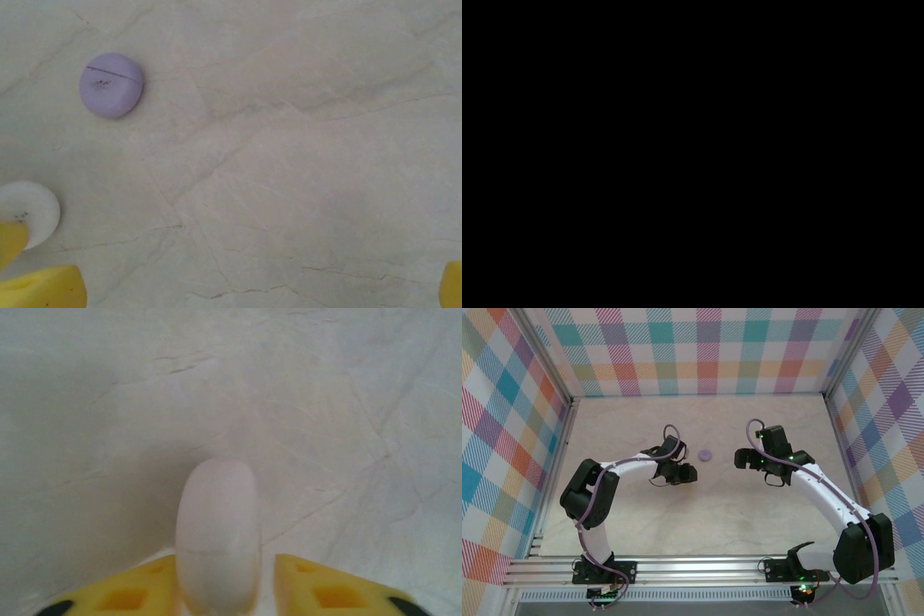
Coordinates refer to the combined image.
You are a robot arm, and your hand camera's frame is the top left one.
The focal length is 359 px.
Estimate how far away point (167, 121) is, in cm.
26.8
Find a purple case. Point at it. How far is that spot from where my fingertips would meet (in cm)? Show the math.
Where the fingertips would meet: pixel (261, 283), depth ≈ 9.3 cm
Purple case: pixel (111, 85), depth ≈ 26.0 cm
Forward = object depth - fingertip depth = 26.0 - 9.3 = 16.7 cm
Right of the fingertips ≈ -10.7 cm
Down from the fingertips ≈ -8.2 cm
Total distance = √(forward² + right² + down²) = √(16.7² + (-10.7)² + (-8.2)²) = 21.5 cm
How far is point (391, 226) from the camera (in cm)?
22.0
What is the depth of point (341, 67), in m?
0.244
